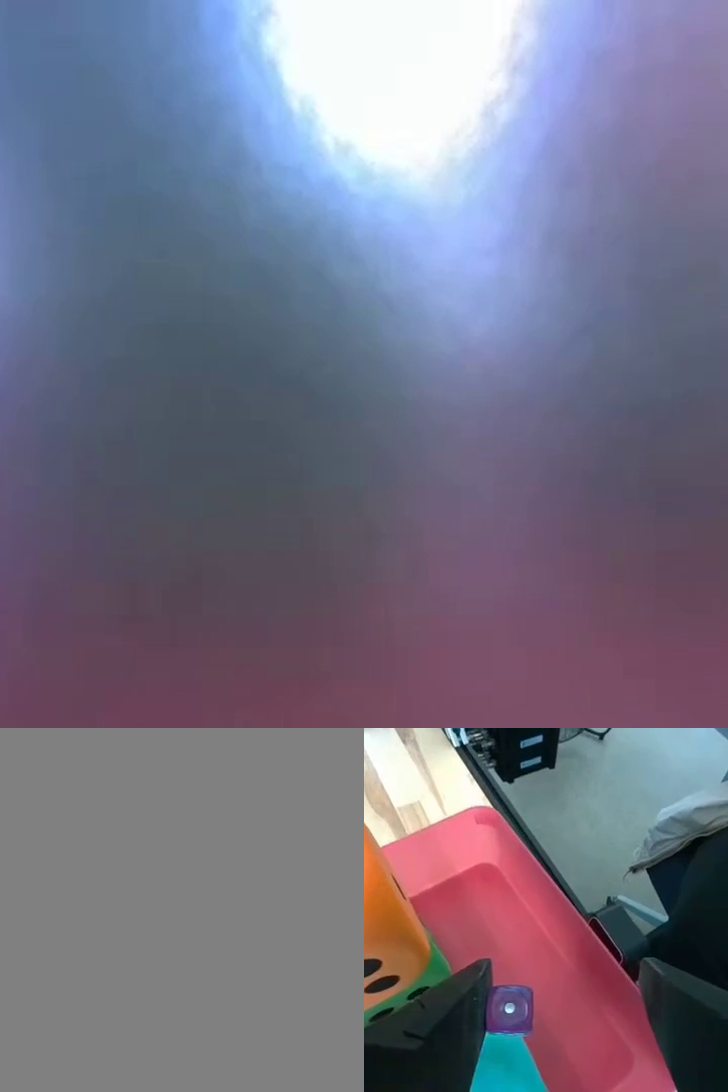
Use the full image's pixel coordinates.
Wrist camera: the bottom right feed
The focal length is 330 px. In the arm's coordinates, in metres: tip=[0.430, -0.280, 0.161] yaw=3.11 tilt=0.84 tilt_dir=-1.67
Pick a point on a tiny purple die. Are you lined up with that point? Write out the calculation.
Tiny purple die: at (511, 1009)
Going straight down, the gripper lands at: (537, 1036)
Error right in the picture ≈ -0.019 m
Error up in the picture ≈ -0.016 m (measured in the arm's xy plane; from this camera angle, the point appears above the landing spot)
Picture right, in the arm's axes = (cos(yaw), sin(yaw)) = (cos(3.11), sin(3.11)) = (-1.000, 0.032)
Picture up, in the arm's axes = (-sin(yaw), cos(yaw)) = (-0.032, -1.000)
Move = error right · picture right + error up · picture up = -0.019 · (-1.000, 0.032) + (-0.016) · (-0.032, -1.000) = (0.020, 0.015) m
Target = tip + move = (0.430, -0.280) + (0.020, 0.015) = (0.450, -0.265) m
Distance to move = √(0.020² + 0.015²) = 0.025 m
Lined up (within 0.02 m)? 0.025 ≥ 0.02, so no
